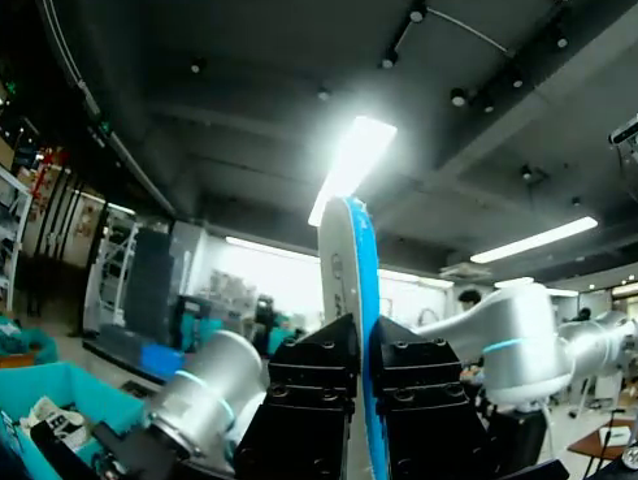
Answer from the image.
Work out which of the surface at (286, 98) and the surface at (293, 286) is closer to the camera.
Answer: The surface at (286, 98).
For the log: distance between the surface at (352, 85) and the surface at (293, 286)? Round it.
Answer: 336 cm.
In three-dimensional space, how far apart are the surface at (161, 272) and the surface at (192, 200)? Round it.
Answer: 287 cm.
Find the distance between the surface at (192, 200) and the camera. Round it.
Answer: 419 cm.
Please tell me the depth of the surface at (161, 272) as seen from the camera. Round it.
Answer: 164 cm.
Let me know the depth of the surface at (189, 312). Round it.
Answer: 179 cm.
